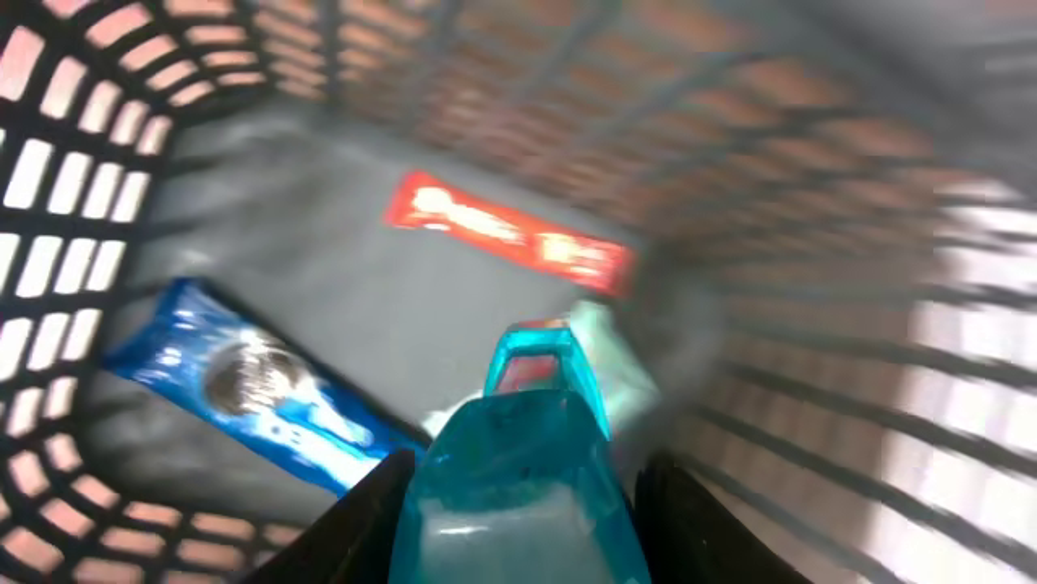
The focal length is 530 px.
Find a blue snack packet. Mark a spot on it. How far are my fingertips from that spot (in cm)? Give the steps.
Where the fingertips would meet: pixel (516, 479), depth ≈ 9.5 cm
Blue snack packet: pixel (203, 357), depth ≈ 27.4 cm
Forward = object depth - fingertip depth = 27.4 - 9.5 = 17.9 cm
Right of the fingertips ≈ -16.6 cm
Down from the fingertips ≈ 0.0 cm
Distance = √(forward² + right² + down²) = √(17.9² + (-16.6)² + 0.0²) = 24.4 cm
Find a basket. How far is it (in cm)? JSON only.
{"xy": [783, 140], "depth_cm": 17.7}
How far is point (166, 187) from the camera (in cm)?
27.5
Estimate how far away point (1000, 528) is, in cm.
20.7
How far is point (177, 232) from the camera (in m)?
0.281
